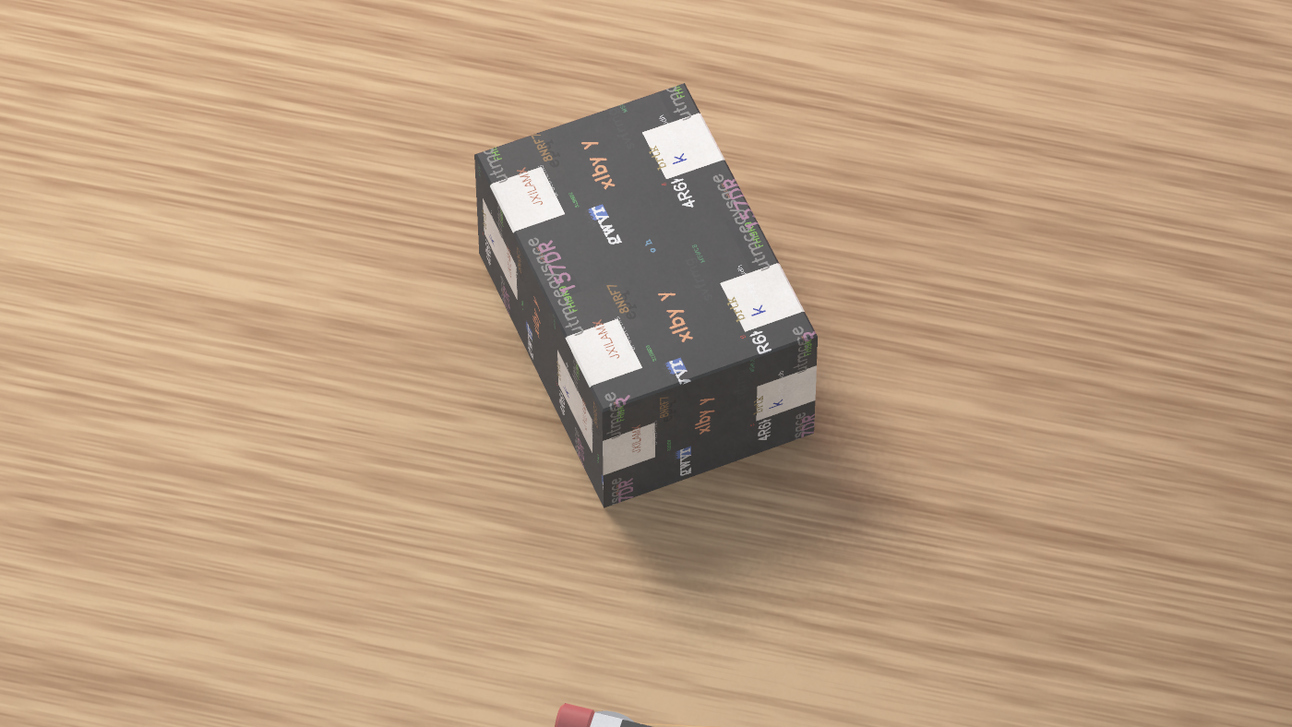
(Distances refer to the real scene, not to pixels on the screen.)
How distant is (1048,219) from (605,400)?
0.207 m

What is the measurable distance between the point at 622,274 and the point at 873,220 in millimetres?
128

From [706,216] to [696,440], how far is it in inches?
3.05

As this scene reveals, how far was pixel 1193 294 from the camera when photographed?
201.9cm

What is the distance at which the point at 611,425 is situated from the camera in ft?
6.325

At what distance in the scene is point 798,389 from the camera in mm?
1958

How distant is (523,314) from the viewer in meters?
1.989

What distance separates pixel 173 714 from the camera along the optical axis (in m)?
1.925

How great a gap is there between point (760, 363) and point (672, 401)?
33 mm

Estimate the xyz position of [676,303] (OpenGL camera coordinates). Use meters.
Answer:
(0.011, 0.021, -1.942)

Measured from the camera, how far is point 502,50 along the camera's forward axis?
81.88 inches

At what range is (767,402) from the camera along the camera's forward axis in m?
1.957

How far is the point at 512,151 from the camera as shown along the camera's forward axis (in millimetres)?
1978

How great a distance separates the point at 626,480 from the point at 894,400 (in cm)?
10.4

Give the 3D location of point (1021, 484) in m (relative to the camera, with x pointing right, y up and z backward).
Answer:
(0.130, -0.042, -1.975)

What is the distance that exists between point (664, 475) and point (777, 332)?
7.0 centimetres

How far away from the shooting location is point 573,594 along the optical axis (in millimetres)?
1951

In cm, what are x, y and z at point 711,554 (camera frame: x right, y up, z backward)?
(2.2, -6.6, -196.0)
